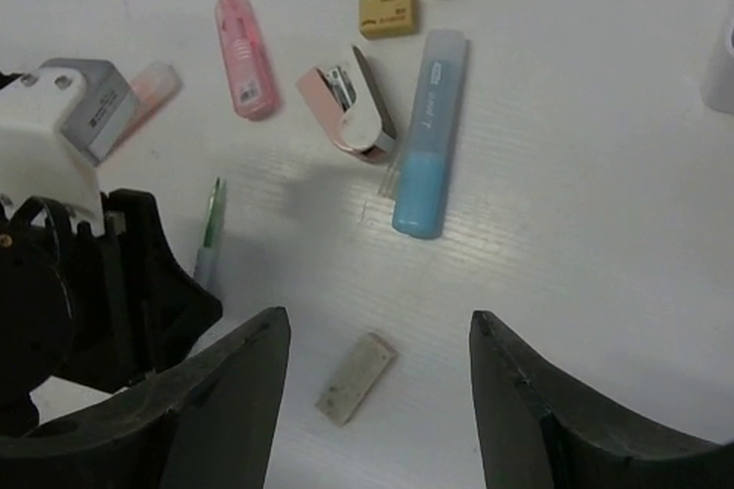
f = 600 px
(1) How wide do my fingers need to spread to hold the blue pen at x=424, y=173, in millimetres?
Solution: 24 millimeters.
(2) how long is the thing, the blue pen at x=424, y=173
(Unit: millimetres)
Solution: 118 millimeters.
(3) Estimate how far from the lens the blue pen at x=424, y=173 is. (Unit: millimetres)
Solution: 329 millimeters.
